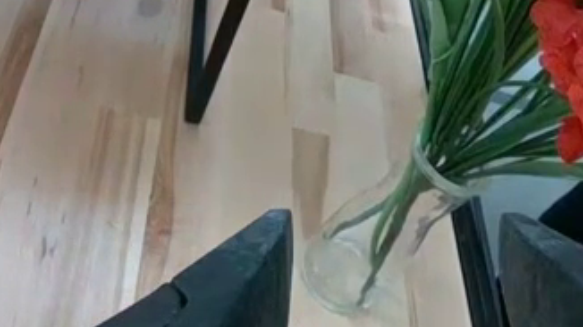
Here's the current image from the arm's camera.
The camera depth at point (x=29, y=311) is 0.313 meters.
distance from point (x=428, y=149) to point (x=20, y=120) is roughly 0.251 meters
The estimated depth of point (x=499, y=106) from the camera is 0.232 meters.
Between point (x=20, y=120) and point (x=405, y=45), the nearer to the camera turns out to be point (x=20, y=120).
